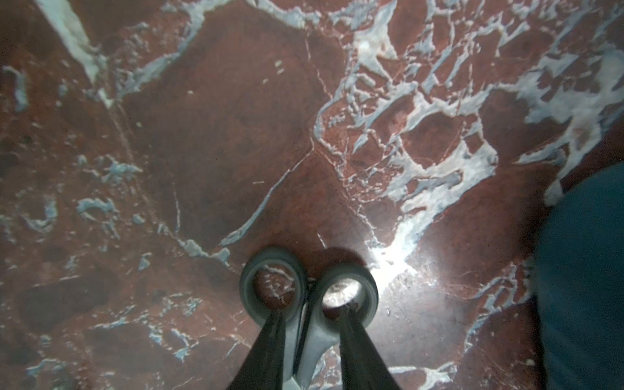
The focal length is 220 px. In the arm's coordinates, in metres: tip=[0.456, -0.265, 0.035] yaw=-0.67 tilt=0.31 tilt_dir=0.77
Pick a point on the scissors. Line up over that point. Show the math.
Scissors: at (313, 332)
Going straight down, the gripper lands at: (311, 306)
Error right in the picture: about 0.001 m
Error up in the picture: about -0.011 m
Picture right, in the arm's axes = (cos(yaw), sin(yaw)) = (cos(-0.67), sin(-0.67)) = (0.784, -0.621)
Picture up, in the arm's axes = (-sin(yaw), cos(yaw)) = (0.621, 0.784)
Move = error right * picture right + error up * picture up = 0.001 * (0.784, -0.621) + (-0.011) * (0.621, 0.784) = (-0.006, -0.009) m
New position = tip + move = (0.456, -0.265) + (-0.006, -0.009) = (0.450, -0.274) m
Distance to move = sqrt((-0.006)^2 + (-0.009)^2) = 0.011 m
Lined up before moving (within 0.02 m)? 0.011 < 0.02, so yes
